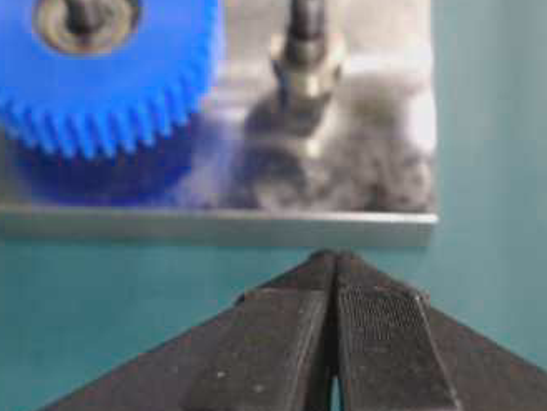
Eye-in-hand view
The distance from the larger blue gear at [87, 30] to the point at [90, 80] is 2 cm.
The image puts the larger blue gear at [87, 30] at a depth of 34 cm.
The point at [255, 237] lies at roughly 37 cm from the camera.
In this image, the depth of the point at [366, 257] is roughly 37 cm.
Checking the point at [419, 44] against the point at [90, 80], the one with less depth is the point at [90, 80].
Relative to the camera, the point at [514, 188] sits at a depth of 39 cm.
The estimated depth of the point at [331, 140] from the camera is 37 cm.
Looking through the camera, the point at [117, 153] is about 37 cm away.
